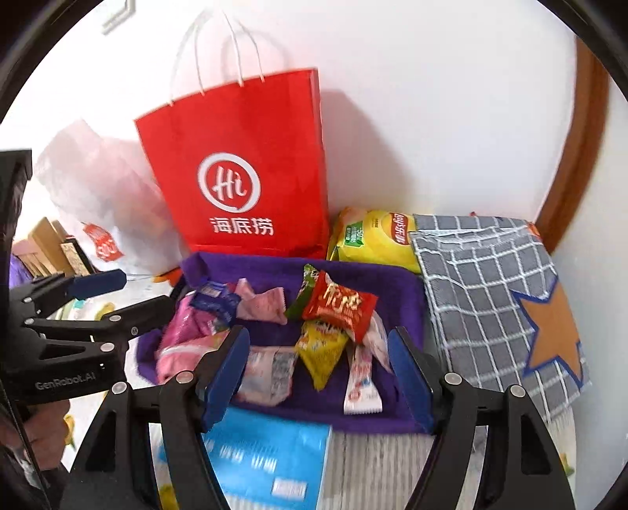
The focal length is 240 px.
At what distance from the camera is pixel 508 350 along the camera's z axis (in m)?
0.225

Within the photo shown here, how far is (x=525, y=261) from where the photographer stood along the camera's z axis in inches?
10.84

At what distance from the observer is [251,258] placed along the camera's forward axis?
345 mm

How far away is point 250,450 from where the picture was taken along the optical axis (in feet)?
0.501

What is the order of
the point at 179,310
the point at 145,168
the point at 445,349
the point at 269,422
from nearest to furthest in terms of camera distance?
the point at 269,422
the point at 445,349
the point at 179,310
the point at 145,168

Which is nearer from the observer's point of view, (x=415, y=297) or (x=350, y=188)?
(x=415, y=297)

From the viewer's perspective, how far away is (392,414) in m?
0.196

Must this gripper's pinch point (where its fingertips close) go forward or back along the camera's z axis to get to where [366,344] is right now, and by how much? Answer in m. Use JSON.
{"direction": "forward", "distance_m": 0.120}

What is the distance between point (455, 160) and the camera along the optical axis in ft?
1.035

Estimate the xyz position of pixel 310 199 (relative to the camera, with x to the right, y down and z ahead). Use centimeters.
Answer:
(-1.0, -7.7, 26.8)

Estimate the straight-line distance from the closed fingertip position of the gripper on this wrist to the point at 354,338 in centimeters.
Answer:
12.7

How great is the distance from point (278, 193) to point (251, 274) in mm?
139

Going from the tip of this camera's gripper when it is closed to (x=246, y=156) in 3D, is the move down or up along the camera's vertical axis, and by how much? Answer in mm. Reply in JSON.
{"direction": "up", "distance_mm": 156}

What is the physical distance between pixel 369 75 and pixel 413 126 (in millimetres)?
98

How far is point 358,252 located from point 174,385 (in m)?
0.300

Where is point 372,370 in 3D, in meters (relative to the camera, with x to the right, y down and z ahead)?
(0.058, 0.112, 0.242)

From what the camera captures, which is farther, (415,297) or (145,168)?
(145,168)

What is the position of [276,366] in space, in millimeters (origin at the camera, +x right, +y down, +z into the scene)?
(-46, 108, 246)

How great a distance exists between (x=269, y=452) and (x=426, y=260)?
0.273 metres

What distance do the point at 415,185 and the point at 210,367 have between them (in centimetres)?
38.7

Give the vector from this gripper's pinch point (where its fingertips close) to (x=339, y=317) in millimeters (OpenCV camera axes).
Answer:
(20, 15, 115)

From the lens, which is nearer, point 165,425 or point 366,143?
point 165,425

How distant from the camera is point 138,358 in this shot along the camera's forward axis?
9.08 inches

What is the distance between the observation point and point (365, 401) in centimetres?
21.6

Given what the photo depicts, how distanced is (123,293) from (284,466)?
41.7 cm

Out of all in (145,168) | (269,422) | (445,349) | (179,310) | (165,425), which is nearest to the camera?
(165,425)

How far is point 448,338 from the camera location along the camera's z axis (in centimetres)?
22.2
